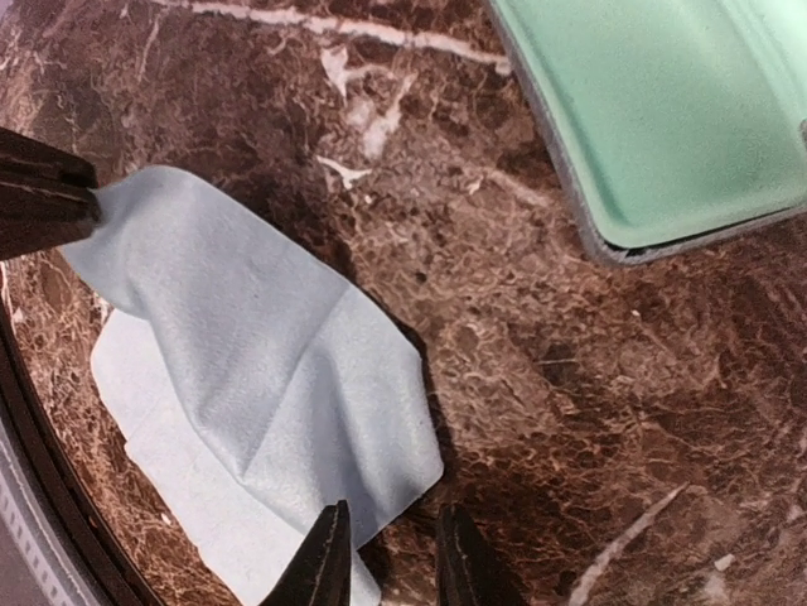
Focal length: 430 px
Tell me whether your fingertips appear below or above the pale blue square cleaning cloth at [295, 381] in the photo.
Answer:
Below.
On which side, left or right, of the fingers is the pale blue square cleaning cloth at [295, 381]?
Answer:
Left.
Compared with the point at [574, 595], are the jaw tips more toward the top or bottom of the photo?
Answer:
Top.
